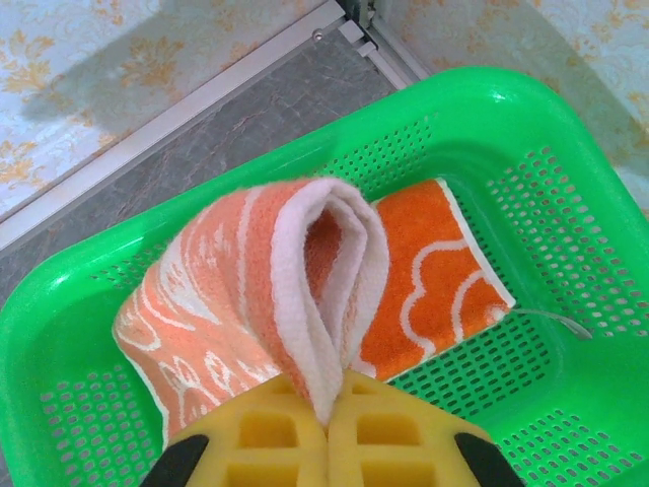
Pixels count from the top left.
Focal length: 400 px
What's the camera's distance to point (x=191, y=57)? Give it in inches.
13.4
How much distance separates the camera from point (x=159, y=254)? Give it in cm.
25.0
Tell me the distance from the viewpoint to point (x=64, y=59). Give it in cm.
27.1
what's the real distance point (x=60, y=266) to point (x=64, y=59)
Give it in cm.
14.9
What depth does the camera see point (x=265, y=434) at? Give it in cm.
7.3
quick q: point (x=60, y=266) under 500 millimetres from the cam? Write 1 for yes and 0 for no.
1
